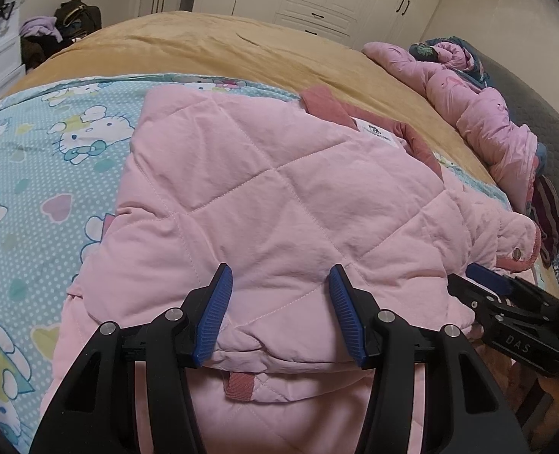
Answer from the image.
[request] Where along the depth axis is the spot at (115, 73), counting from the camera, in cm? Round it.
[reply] 26 centimetres
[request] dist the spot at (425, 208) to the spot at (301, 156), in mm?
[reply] 102 millimetres
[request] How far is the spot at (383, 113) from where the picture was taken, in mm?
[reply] 425 millimetres
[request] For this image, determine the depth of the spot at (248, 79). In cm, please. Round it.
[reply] 32 centimetres
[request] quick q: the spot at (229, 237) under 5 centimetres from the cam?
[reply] no
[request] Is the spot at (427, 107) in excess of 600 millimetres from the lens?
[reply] yes
